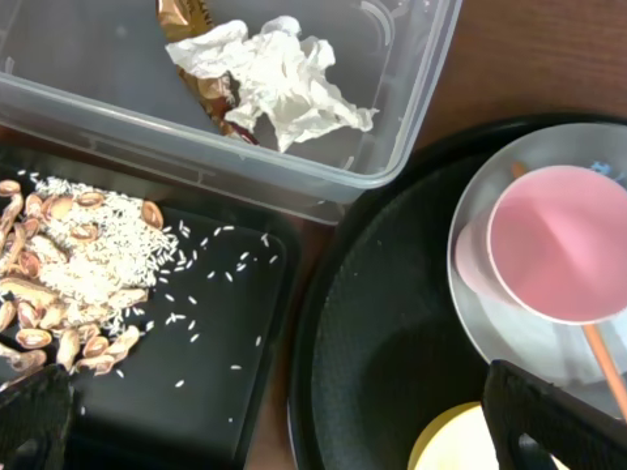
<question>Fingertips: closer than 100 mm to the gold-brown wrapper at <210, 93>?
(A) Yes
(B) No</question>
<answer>(B)</answer>
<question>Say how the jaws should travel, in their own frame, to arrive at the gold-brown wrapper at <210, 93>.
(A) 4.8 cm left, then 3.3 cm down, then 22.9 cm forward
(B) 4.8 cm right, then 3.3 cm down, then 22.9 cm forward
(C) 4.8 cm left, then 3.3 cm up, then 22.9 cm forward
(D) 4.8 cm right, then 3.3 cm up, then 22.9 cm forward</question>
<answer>(C)</answer>
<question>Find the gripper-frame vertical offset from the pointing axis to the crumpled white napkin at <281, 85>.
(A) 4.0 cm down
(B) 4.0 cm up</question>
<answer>(B)</answer>
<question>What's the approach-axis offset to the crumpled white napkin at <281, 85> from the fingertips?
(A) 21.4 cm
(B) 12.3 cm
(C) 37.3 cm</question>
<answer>(A)</answer>
